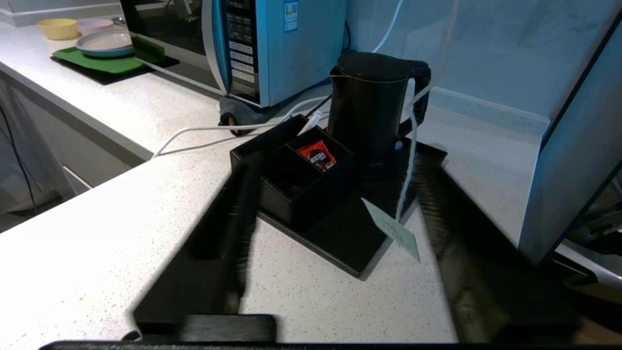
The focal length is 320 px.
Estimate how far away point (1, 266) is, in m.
0.397
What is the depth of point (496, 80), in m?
0.742
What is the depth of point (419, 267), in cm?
42.4
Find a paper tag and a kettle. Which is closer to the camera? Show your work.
Paper tag: pixel (292, 18), depth ≈ 65.2 cm
Kettle: pixel (370, 76), depth ≈ 45.4 cm
Compare the depths: 45.4 < 65.2
Closer: kettle
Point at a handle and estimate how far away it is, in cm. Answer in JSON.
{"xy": [420, 68], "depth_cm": 49.8}
